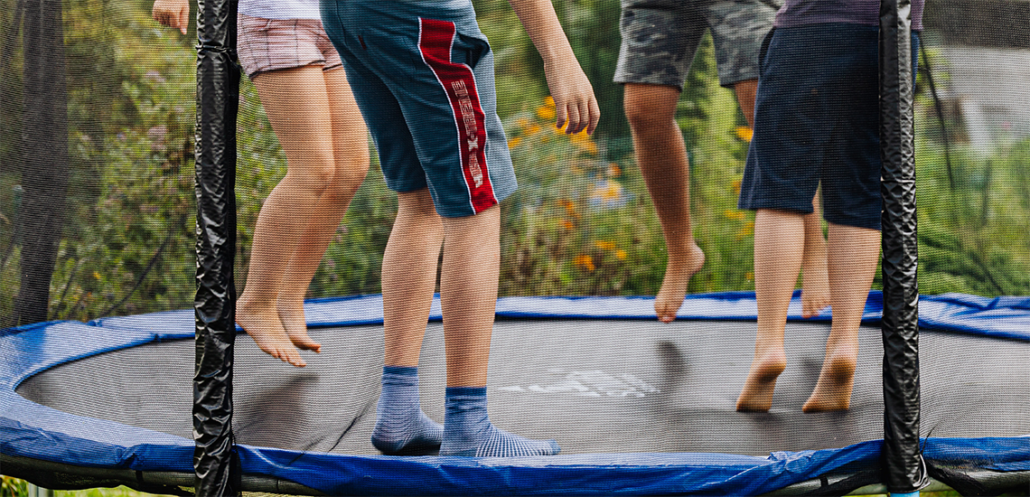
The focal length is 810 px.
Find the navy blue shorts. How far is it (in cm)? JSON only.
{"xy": [818, 123], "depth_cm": 149.5}
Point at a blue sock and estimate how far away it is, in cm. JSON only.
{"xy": [481, 429], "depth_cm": 151.6}
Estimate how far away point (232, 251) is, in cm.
151.4
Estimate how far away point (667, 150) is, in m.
1.548
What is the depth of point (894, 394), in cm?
149.0
